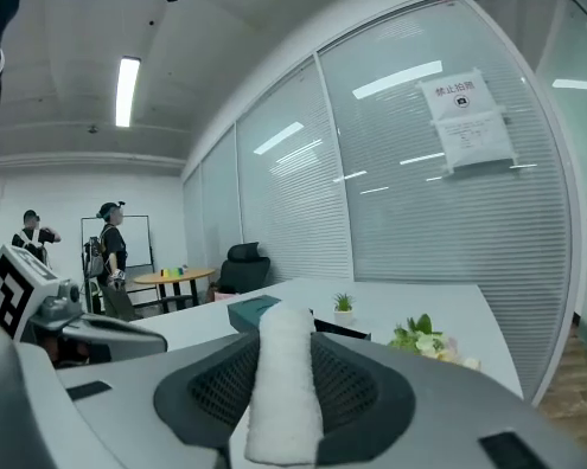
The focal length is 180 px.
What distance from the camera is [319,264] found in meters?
1.154

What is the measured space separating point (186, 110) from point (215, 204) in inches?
89.47

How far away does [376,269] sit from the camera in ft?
2.974

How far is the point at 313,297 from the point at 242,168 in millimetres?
1509

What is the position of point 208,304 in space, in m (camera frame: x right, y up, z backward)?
(-0.397, -0.329, -0.745)

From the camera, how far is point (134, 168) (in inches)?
108.94

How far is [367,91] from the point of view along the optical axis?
872 mm

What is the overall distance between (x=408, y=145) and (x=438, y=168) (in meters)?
0.186

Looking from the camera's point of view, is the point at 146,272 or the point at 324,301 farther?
the point at 146,272

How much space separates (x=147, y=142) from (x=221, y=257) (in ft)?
10.221

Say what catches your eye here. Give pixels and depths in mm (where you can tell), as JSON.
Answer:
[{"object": "box", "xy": [259, 309], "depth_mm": 488}, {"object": "small white fuzzy roll", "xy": [284, 394]}]

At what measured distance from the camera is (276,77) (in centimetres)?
131.7

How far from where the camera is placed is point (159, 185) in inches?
122.68

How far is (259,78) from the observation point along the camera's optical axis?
60.26 inches

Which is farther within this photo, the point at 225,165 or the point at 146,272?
the point at 146,272

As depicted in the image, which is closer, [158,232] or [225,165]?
[225,165]

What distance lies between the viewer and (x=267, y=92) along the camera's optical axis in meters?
1.446

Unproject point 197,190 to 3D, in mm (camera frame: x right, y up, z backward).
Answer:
(-1609, 767, -2749)
